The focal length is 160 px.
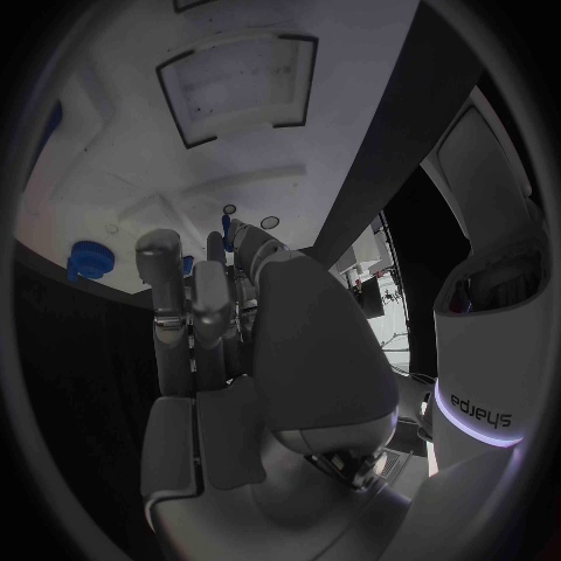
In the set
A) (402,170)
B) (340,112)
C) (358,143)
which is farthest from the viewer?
(402,170)

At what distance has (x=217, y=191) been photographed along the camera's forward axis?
0.118 metres

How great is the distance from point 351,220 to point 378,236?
3.294 m

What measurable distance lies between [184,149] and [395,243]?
138.2cm

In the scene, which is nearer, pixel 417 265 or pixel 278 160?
pixel 278 160

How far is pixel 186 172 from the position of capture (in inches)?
3.86

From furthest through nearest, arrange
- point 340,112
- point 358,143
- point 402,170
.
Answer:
point 402,170
point 358,143
point 340,112

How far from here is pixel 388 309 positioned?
3.204 metres

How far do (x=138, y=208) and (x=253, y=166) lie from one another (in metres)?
0.105

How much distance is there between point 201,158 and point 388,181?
208mm

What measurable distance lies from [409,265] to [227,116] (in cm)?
133.8

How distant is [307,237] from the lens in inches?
9.79

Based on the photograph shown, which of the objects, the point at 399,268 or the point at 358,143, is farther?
the point at 399,268

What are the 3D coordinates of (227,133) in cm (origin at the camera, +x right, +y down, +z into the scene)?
(-2.6, -6.3, 6.9)

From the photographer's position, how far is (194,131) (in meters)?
0.060

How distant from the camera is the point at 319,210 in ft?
0.617

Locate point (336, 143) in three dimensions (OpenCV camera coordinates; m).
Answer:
(0.048, -0.087, 0.103)

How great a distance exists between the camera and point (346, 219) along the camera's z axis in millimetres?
228

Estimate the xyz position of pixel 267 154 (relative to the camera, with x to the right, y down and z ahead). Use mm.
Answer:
(-7, -74, 104)

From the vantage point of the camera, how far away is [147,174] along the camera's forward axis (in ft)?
0.276

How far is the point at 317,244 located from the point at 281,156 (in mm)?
203

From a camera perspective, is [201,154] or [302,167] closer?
[201,154]

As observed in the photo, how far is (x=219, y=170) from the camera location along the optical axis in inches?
4.20
